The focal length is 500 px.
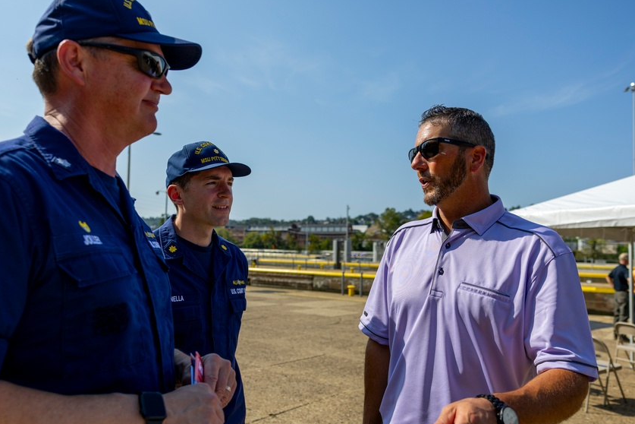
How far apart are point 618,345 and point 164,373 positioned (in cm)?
868

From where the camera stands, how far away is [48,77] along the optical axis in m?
1.51

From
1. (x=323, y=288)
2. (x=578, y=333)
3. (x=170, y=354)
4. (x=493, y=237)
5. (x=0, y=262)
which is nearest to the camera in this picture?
(x=0, y=262)

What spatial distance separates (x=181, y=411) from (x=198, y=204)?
198cm

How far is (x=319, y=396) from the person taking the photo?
632 centimetres

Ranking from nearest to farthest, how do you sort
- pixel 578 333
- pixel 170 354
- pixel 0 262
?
pixel 0 262
pixel 170 354
pixel 578 333

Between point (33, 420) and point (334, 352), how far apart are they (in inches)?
324

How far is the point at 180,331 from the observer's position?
2.63 meters

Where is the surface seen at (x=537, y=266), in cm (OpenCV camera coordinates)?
(91, 22, 204)

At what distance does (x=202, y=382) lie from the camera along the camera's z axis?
5.20 feet

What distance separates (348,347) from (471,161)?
24.8 feet

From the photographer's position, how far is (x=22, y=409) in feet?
3.49

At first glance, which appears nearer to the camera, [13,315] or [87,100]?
[13,315]

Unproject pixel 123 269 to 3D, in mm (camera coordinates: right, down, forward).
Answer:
(-535, 158, 1367)

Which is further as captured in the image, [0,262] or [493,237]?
[493,237]

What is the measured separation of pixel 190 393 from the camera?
1.36 meters

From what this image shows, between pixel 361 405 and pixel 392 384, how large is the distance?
3.86m

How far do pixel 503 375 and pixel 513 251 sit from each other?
0.52 meters

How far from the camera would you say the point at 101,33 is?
58.9 inches

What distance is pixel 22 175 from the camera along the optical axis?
1201 mm

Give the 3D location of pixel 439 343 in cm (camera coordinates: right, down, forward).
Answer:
(54, 58, 218)

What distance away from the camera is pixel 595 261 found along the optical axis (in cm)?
4846
